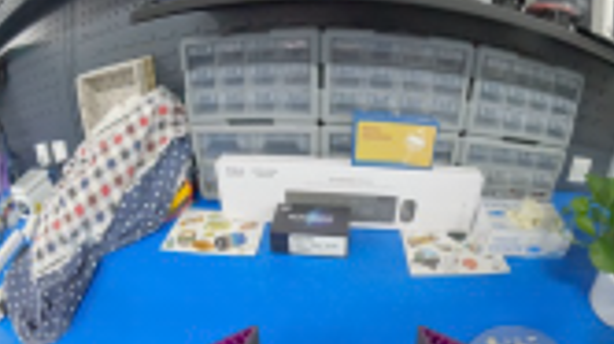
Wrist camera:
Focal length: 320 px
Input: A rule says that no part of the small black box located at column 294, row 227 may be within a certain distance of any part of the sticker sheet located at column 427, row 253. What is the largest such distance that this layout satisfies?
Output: About 114 mm.
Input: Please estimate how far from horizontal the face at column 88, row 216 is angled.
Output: About 82°.
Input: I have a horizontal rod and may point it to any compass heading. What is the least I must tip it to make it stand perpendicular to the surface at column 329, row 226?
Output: About 85°.
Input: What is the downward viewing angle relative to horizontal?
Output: About 27°.
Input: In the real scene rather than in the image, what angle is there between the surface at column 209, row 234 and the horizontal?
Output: About 1°.
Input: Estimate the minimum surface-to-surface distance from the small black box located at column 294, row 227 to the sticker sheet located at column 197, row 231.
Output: About 39 mm.
